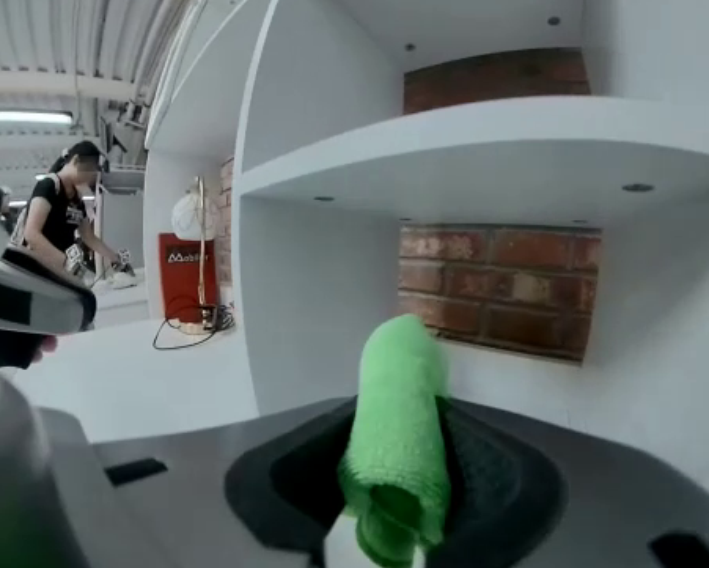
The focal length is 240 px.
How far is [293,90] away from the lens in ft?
0.549

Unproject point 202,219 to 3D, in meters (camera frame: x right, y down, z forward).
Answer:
(-0.395, -0.161, 0.568)

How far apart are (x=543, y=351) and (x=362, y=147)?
37.5 cm

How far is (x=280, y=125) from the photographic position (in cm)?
16.7

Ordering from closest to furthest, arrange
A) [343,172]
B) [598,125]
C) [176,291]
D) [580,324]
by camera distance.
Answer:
[598,125] < [343,172] < [580,324] < [176,291]

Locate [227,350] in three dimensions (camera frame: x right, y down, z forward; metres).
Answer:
(-0.266, 0.135, 0.471)

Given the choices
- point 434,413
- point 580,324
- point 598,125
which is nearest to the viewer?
point 598,125

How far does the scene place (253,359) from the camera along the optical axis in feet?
0.573

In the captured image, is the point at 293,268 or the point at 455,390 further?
the point at 455,390

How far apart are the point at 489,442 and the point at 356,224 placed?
0.228m

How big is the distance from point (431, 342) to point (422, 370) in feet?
0.062

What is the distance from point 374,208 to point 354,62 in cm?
18.0

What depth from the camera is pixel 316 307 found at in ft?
0.725

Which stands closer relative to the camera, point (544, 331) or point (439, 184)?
point (439, 184)

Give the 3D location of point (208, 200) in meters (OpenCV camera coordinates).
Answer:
(-0.387, -0.212, 0.575)

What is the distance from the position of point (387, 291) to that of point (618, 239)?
0.269m

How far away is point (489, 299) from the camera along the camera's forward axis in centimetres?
33.1

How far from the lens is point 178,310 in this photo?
2.080 ft

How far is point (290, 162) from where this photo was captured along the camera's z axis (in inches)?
4.69

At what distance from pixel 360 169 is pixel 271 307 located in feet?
0.415

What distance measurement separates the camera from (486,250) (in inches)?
12.85

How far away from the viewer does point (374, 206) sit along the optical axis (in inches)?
8.11

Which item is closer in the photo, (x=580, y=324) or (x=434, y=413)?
(x=434, y=413)
